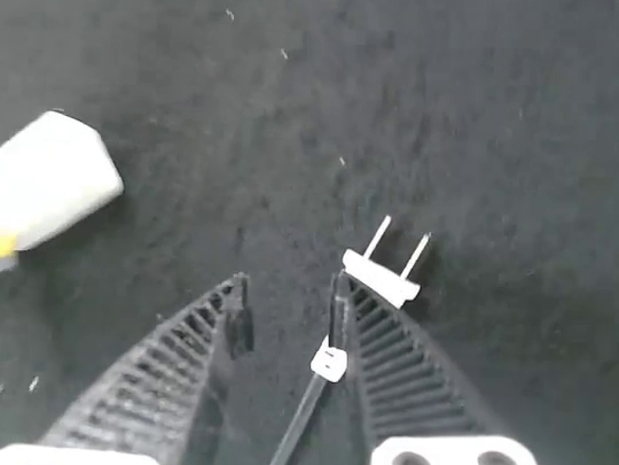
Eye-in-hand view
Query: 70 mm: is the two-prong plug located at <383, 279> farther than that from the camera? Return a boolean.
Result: True
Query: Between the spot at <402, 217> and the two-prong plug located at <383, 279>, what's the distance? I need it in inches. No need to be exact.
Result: 1 in
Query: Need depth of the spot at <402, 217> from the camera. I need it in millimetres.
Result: 173 mm
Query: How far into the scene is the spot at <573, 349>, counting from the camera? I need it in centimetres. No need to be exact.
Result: 16 cm
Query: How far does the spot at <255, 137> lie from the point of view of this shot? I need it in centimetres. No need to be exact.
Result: 19 cm
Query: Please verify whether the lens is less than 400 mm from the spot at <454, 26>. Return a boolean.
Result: True
